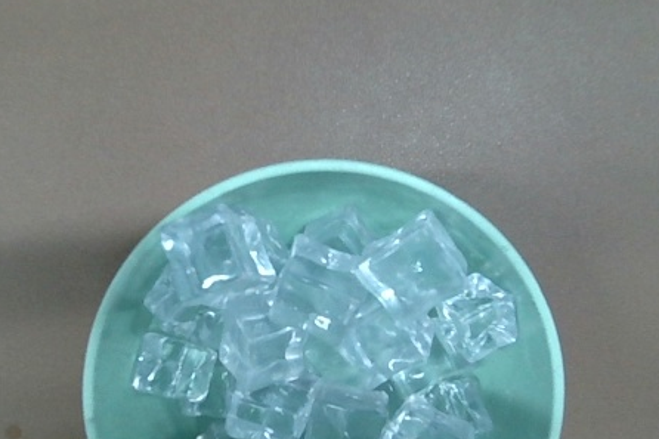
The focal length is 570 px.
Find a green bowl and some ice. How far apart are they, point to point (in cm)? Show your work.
Green bowl: at (135, 429), depth ~ 17.3 cm
Ice: at (476, 321), depth ~ 17.0 cm
Difference in the image plane ~ 10.8 cm
Depth difference = 17.3 - 17.0 = 0.3 cm
Distance = sqrt(difference in the image plane**2 + depth difference**2) = sqrt(10.8**2 + 0.3**2) = 10.8 cm
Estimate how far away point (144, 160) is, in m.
0.20
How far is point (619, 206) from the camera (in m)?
0.21
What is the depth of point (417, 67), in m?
0.20
